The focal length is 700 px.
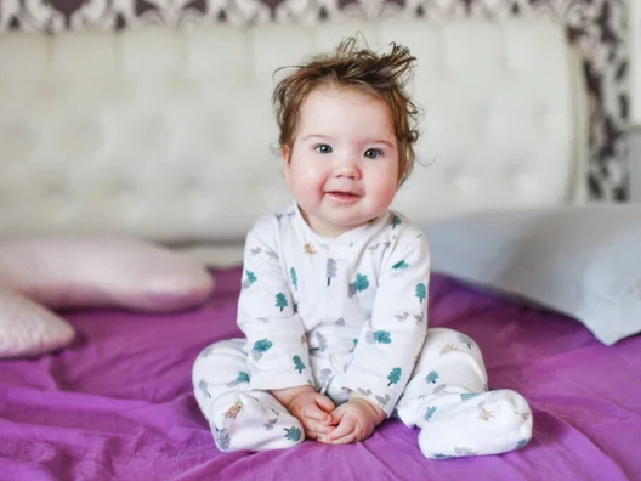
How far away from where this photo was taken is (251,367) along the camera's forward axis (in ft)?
3.48

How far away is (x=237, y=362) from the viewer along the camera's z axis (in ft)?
3.63

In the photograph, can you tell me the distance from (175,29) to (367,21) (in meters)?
0.60

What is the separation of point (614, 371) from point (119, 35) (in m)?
1.70

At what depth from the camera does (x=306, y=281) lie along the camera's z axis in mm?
1106

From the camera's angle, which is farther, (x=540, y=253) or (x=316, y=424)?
(x=540, y=253)

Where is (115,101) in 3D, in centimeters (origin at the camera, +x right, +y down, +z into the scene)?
(-61, -41, 210)

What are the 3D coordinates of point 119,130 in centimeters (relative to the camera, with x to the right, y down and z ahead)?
(-60, -33, 210)

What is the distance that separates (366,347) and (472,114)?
1306 mm

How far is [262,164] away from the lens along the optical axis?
83.7 inches

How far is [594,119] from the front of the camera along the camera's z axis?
2469mm

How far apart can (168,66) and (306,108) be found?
1.23m

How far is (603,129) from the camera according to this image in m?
2.47

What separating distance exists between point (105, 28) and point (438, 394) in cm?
178

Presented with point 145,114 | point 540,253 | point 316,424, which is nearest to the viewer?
point 316,424

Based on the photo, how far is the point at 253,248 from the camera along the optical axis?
1136mm

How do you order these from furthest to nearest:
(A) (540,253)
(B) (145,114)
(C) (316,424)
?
1. (B) (145,114)
2. (A) (540,253)
3. (C) (316,424)

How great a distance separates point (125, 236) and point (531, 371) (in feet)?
3.70

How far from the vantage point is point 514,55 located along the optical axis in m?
2.18

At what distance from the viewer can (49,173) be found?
2.10m

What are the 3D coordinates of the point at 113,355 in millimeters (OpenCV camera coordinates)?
(-403, 223, 1376)

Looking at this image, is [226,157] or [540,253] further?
[226,157]

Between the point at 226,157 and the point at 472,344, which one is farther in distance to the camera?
the point at 226,157
